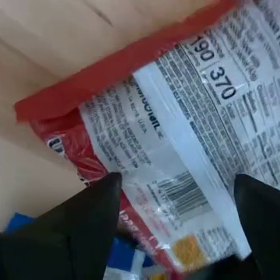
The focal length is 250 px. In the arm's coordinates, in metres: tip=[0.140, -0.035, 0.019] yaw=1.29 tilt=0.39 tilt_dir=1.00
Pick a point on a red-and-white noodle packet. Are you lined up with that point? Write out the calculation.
Red-and-white noodle packet: pixel (197, 117)
Spot straight below the gripper: (178, 182)
Gap right in the image ≈ 0.008 m
Gap up in the image ≈ 0.029 m
Image right, in the arm's axes = (cos(yaw), sin(yaw)) = (cos(1.29), sin(1.29)) = (0.277, 0.961)
Image up, in the arm's axes = (-sin(yaw), cos(yaw)) = (-0.961, 0.277)
Move = gap right × image right + gap up × image up = 0.008 × (0.277, 0.961) + 0.029 × (-0.961, 0.277) = (-0.026, 0.016) m
Target = tip + move = (0.140, -0.035) + (-0.026, 0.016) = (0.114, -0.019) m
Distance to move = √((-0.026)² + 0.016²) = 0.031 m
Lined up (within 0.02 m)? 0.031 ≥ 0.02, so no
